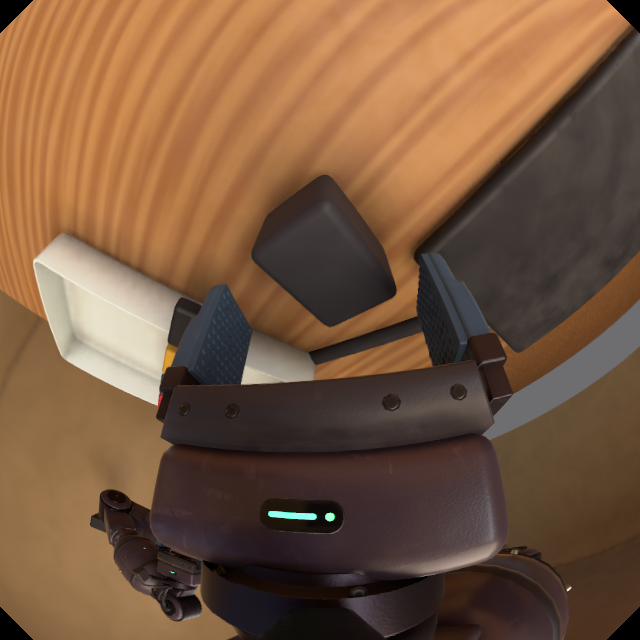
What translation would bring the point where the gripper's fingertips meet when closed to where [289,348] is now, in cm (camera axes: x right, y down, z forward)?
(-3.3, 4.0, 12.0)

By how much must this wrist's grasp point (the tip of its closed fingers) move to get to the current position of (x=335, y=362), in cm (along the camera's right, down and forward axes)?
(1.4, 5.9, 15.3)

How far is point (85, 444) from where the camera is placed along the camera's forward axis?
0.989 m

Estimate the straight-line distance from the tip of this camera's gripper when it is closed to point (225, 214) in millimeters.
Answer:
92

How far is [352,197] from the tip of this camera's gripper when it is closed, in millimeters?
69

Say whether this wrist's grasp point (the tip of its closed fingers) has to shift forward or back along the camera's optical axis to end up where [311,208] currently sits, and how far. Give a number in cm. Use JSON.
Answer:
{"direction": "back", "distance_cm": 2.4}

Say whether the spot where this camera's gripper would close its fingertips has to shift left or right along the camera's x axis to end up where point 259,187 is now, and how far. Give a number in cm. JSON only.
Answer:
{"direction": "left", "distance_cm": 4.0}

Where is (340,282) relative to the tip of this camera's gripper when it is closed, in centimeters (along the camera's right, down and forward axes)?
(0.8, -0.8, 0.3)

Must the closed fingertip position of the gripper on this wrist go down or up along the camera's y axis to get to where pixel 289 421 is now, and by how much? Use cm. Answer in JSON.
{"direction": "down", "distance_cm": 3.8}

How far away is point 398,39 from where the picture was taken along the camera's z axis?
0.073m

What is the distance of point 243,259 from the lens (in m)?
0.184

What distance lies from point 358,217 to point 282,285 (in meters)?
0.059

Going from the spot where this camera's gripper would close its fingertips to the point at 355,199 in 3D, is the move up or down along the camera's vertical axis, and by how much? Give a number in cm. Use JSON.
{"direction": "up", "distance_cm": 6.4}

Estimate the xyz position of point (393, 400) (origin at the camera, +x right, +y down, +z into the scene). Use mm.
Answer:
(18, 20, 60)

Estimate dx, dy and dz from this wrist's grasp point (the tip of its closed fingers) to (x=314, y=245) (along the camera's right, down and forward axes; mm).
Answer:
(-5, -23, -13)

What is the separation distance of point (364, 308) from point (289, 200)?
0.252 ft

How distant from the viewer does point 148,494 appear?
1076 mm

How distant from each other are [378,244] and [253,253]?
7.9 centimetres

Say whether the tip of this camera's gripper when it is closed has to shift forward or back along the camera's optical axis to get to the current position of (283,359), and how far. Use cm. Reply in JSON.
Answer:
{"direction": "forward", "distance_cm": 10.8}

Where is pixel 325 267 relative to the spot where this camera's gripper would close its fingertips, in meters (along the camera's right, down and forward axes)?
(0.000, -0.014, -0.004)
